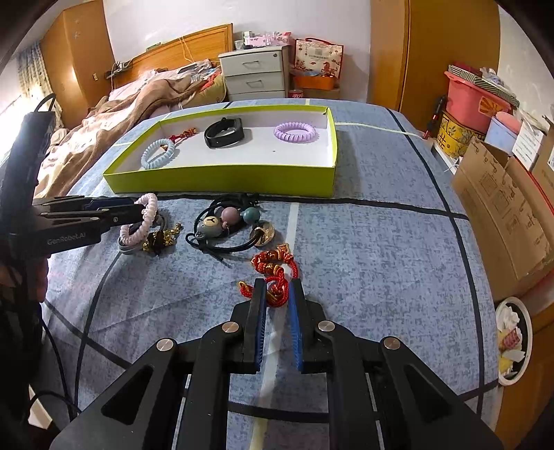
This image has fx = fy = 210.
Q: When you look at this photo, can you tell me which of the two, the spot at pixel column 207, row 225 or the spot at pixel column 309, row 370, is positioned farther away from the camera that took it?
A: The spot at pixel column 207, row 225
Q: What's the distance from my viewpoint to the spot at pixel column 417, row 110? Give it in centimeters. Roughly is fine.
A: 72 cm
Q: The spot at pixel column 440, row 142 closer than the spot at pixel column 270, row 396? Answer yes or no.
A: No
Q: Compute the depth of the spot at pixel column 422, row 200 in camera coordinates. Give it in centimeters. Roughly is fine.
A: 17 cm
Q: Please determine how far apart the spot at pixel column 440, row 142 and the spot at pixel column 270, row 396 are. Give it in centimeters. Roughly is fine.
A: 113 cm
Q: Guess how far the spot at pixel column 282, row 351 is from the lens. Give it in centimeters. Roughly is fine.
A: 11 cm
